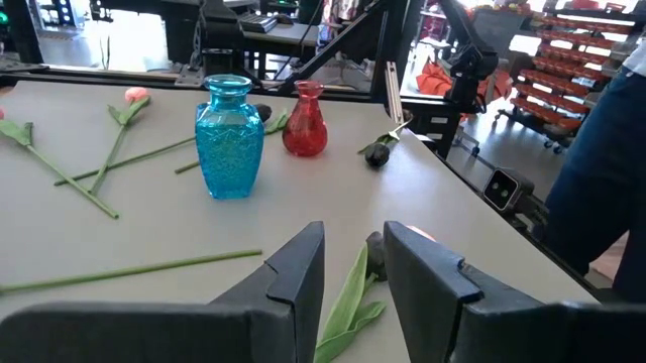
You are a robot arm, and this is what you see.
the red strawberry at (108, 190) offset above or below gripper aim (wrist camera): red strawberry not found
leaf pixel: (347, 301)
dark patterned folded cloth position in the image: not in view
